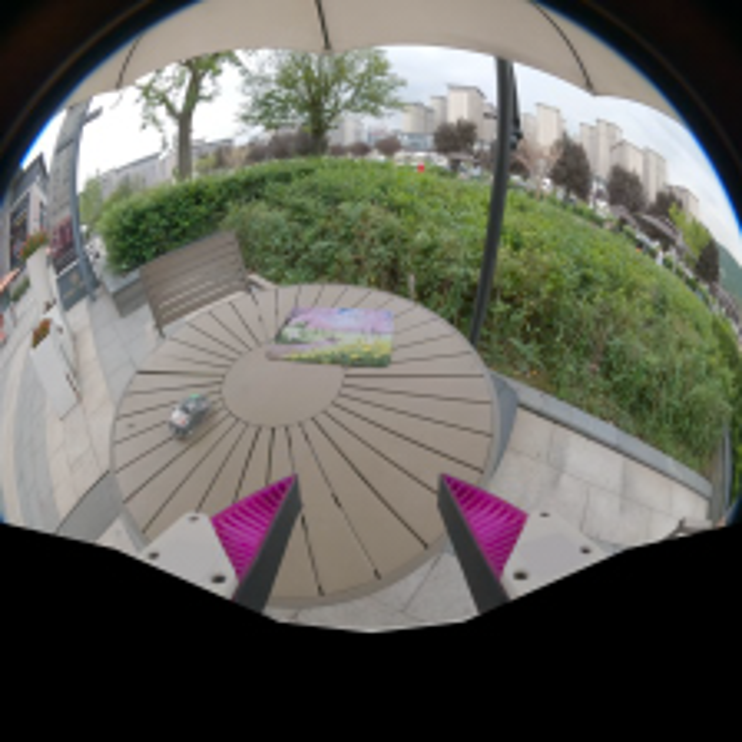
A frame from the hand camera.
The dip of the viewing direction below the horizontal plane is 43 degrees.
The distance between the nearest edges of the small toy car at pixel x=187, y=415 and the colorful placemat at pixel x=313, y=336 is 17 cm.
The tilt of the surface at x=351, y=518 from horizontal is 0 degrees.
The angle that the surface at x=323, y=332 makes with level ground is 1 degree.
